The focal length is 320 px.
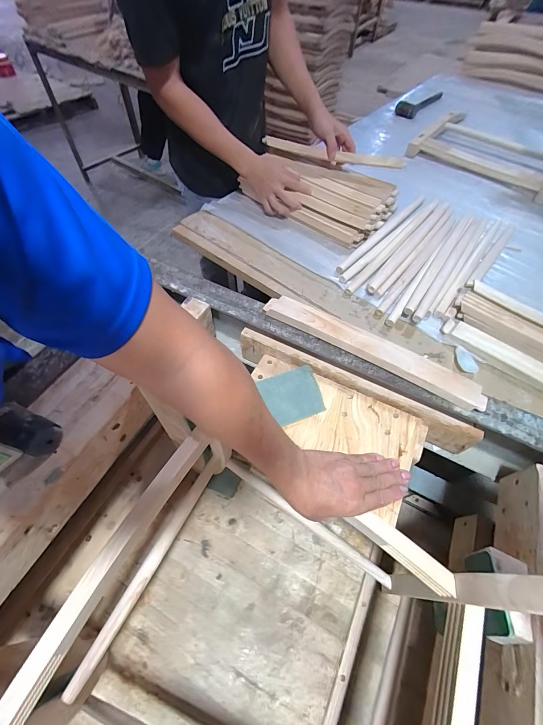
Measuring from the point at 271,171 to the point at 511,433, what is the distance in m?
0.76

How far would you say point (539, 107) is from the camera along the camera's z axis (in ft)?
4.11

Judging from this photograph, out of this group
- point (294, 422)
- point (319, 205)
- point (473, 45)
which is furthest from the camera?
point (473, 45)

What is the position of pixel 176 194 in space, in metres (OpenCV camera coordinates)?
(-0.642, -1.130, 2.148)

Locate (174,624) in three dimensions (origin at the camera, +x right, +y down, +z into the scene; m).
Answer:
(-0.208, 0.563, 0.684)

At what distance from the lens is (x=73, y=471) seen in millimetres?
440

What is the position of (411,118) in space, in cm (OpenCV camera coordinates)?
(55.5, -96.7, 126.4)

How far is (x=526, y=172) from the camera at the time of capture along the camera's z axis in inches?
38.27

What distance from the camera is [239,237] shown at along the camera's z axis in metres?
0.82

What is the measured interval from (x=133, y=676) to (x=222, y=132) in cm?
120.2

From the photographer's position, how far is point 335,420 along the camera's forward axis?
522 mm

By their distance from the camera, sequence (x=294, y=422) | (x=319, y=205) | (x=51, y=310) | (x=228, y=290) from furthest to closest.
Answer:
(x=319, y=205) → (x=228, y=290) → (x=294, y=422) → (x=51, y=310)

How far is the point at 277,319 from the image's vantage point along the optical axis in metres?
0.59

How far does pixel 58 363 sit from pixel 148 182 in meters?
2.29

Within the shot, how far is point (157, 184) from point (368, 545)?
2514mm

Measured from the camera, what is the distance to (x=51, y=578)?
2.209 ft

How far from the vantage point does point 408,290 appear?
69.9 centimetres

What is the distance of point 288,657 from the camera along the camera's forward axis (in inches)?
25.92

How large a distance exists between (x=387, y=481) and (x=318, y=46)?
2.74m

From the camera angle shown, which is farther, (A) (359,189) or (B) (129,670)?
(A) (359,189)

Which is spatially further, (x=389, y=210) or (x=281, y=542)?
(x=389, y=210)

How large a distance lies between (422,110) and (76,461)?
1.64 meters
